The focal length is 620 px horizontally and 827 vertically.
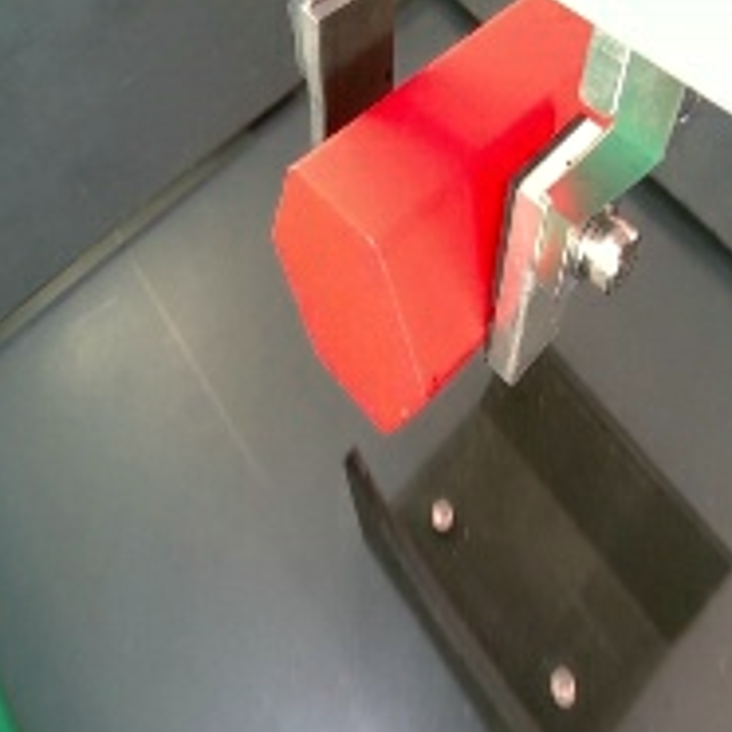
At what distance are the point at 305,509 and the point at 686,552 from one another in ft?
0.565

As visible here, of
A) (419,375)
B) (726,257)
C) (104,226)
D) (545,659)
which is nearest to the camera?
(419,375)

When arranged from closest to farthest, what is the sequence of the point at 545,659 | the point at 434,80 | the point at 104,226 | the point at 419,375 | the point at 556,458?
1. the point at 419,375
2. the point at 434,80
3. the point at 545,659
4. the point at 556,458
5. the point at 104,226

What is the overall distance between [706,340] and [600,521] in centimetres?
10.5

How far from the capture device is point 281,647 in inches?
11.10

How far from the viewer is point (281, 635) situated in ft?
0.930

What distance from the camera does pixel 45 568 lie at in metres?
0.308

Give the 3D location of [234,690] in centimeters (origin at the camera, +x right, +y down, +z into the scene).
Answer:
(-5.9, 11.0, 27.7)

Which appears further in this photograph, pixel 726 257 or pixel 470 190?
pixel 726 257

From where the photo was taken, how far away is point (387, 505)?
23.4 cm

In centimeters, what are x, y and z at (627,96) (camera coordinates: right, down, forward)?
(4.2, -3.2, 9.7)

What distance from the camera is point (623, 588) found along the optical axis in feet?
0.878

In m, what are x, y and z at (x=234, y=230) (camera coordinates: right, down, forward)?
(-0.079, -0.061, 0.375)

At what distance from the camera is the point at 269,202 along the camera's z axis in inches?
14.95

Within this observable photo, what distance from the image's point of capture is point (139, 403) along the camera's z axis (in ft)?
1.106

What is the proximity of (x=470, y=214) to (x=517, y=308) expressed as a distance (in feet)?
0.062

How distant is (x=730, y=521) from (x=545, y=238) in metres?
0.233

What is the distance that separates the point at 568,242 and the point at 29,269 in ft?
1.120

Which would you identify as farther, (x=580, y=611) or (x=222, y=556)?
(x=222, y=556)

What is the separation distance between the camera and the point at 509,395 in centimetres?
29.6

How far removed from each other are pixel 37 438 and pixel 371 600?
193mm

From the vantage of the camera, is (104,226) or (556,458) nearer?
(556,458)

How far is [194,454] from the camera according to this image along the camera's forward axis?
1.058 ft
